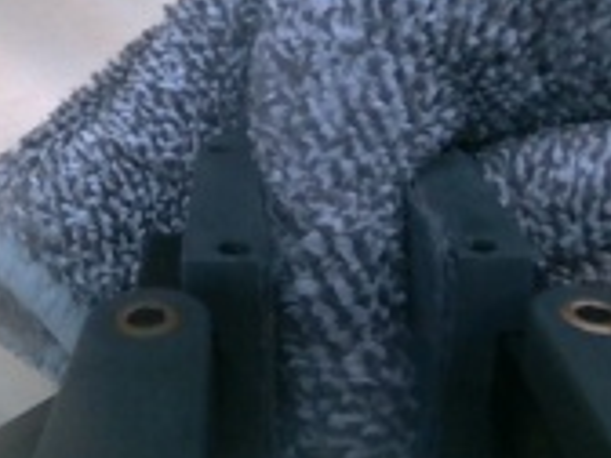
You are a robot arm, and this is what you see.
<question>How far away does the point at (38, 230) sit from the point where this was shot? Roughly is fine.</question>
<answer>97 mm</answer>
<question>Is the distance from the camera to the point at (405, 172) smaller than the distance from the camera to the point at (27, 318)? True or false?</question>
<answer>True</answer>
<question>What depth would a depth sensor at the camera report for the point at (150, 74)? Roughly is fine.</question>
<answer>97 mm</answer>
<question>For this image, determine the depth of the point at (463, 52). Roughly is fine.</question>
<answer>89 mm</answer>
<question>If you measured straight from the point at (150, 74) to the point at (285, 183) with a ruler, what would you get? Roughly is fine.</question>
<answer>24 mm</answer>
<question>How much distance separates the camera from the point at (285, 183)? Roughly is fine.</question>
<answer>87 mm</answer>
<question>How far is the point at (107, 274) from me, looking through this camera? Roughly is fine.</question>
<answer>97 mm</answer>
